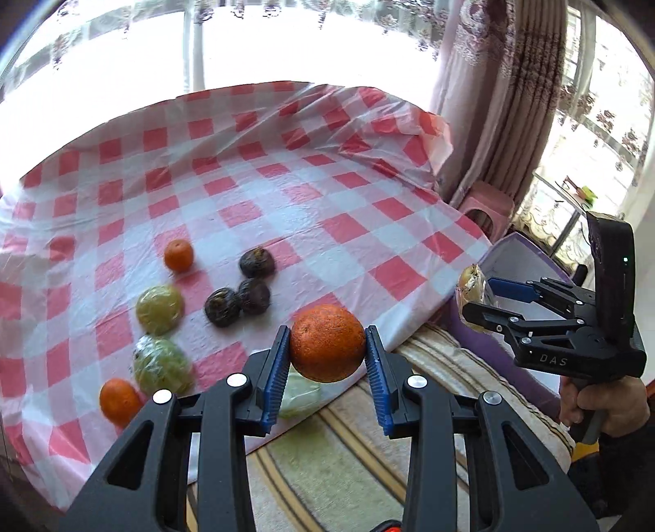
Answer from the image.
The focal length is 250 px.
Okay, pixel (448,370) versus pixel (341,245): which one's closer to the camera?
pixel (448,370)
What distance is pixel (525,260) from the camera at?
approx. 43.2 cm
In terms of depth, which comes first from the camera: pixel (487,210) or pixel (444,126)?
pixel (444,126)
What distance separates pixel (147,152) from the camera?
approx. 40.0 cm
